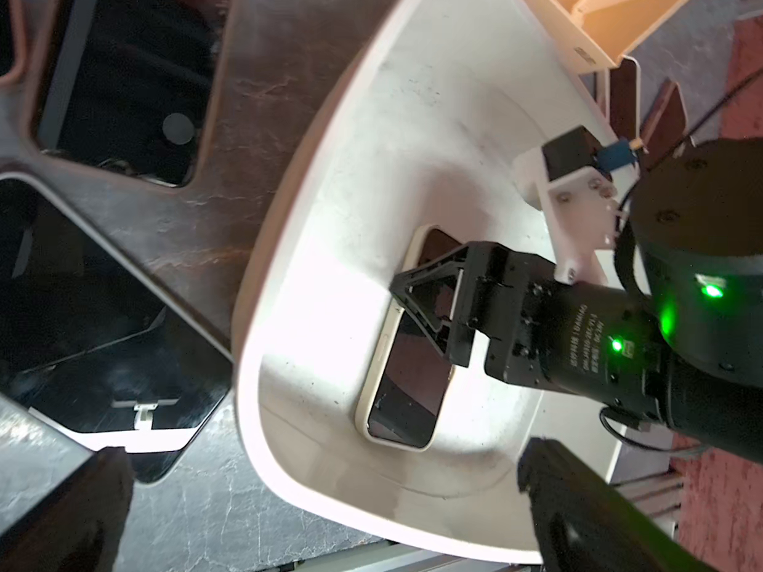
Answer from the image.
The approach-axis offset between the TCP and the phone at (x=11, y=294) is 9 centimetres.
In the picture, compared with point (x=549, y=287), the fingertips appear lower.
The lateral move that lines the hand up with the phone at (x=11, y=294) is 14 centimetres to the left.
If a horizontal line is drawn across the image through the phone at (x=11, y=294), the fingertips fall below it.
